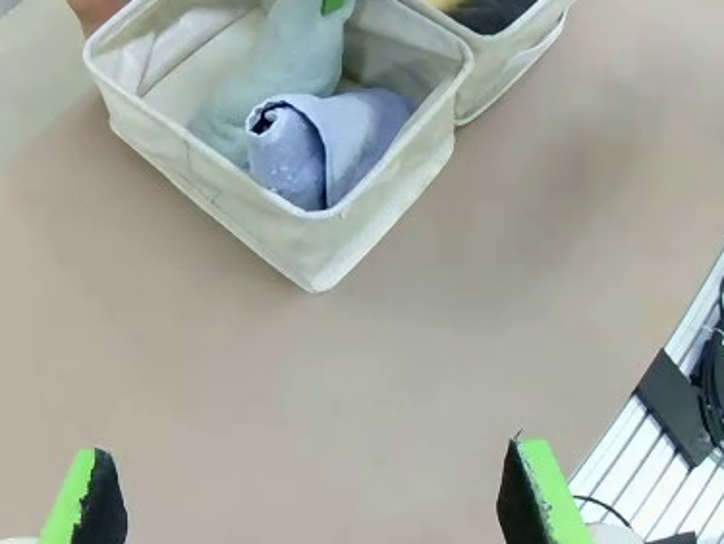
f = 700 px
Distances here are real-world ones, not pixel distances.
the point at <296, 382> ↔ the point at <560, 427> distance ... 24cm
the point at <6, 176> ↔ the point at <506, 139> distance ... 50cm
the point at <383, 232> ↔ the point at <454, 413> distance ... 17cm
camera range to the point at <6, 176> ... 62cm
